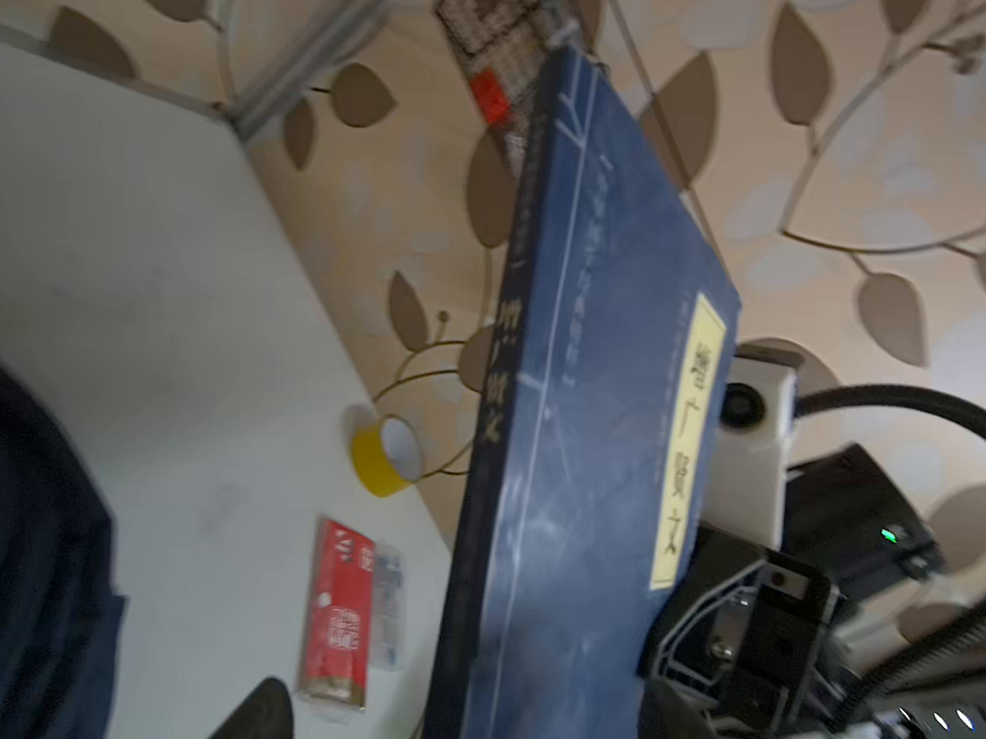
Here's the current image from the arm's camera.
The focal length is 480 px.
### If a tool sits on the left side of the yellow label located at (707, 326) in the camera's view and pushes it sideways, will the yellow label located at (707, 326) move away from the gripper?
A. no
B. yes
B. yes

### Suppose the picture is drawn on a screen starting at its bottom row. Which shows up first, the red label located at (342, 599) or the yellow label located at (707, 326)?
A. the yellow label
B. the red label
B. the red label

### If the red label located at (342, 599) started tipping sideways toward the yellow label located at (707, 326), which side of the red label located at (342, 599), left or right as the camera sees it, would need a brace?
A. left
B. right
B. right

